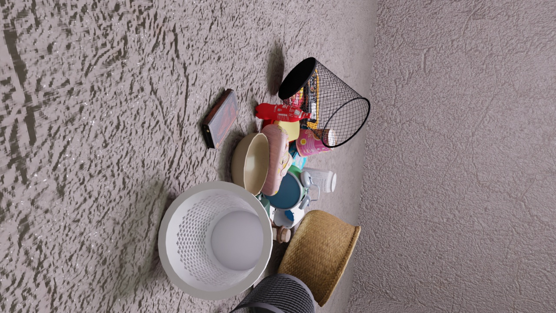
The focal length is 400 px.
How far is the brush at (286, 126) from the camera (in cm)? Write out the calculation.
Edge pixels: (262, 126), (299, 128)
Actual span across the view ~ 10.5 cm
Apparent span = sqrt((299 - 262)**2 + (128 - 126)**2) = 37 px
Depth = focal length * actual span / apparent span = 400 * 10.5 / 37 = 113.5 cm
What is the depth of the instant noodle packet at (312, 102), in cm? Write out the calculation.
Edge pixels: (315, 68), (315, 128)
Actual span across the view ~ 20.8 cm
Apparent span = 128 - 68 = 60 px
Depth = focal length * actual span / apparent span = 400 * 20.8 / 60 = 138.7 cm
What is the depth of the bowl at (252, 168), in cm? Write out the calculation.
Edge pixels: (262, 133), (253, 194)
Actual span across the view ~ 14.6 cm
Apparent span = sqrt((262 - 253)**2 + (194 - 133)**2) = 62 px
Depth = focal length * actual span / apparent span = 400 * 14.6 / 62 = 94.2 cm
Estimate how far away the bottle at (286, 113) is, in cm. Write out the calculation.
Edge pixels: (255, 110), (311, 115)
Actual span across the view ~ 13.9 cm
Apparent span = sqrt((311 - 255)**2 + (115 - 110)**2) = 56 px
Depth = focal length * actual span / apparent span = 400 * 13.9 / 56 = 99.3 cm
